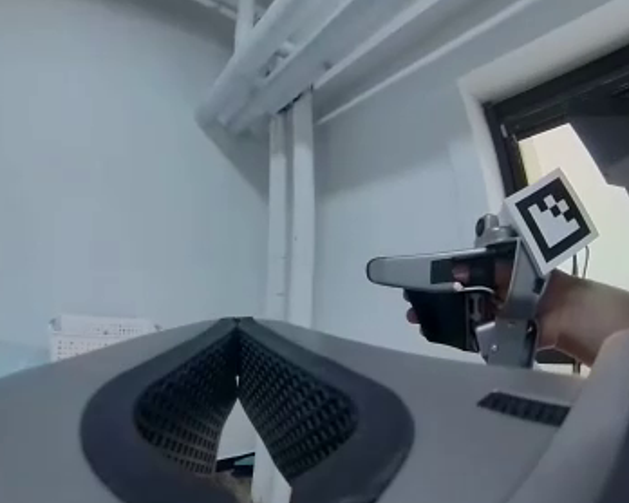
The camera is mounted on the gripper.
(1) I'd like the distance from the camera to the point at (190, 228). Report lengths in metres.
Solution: roughly 1.267 metres
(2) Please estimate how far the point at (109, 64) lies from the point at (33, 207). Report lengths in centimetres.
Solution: roughly 86.0 centimetres
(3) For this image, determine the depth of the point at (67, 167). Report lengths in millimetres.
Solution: roughly 847 millimetres
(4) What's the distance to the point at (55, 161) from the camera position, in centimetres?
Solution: roughly 80.4 centimetres
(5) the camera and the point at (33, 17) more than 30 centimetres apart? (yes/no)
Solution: yes
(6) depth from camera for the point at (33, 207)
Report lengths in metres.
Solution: roughly 0.757 metres
